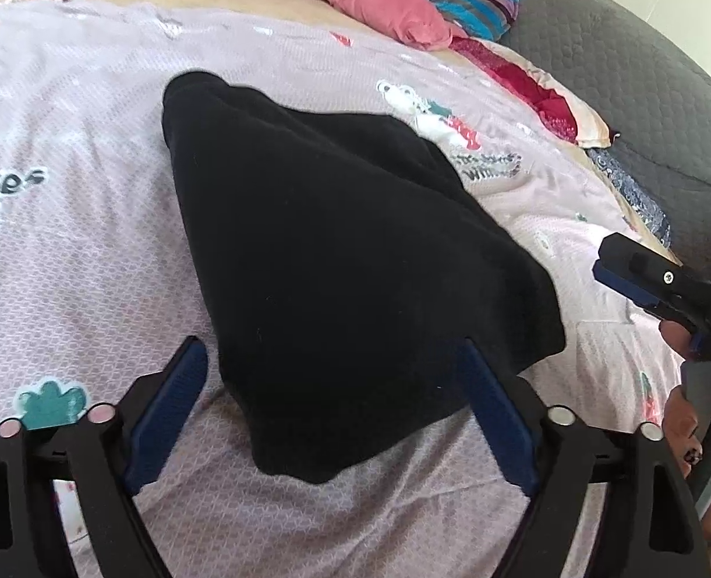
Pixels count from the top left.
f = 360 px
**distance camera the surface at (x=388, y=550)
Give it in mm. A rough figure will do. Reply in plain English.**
Looks like 131 mm.

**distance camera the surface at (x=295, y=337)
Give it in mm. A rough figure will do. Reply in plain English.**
Looks like 131 mm.

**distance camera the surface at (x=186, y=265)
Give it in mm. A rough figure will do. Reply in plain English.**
Looks like 173 mm.

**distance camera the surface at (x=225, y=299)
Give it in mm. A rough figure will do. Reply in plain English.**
Looks like 134 mm.

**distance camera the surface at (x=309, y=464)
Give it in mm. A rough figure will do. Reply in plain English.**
Looks like 120 mm.

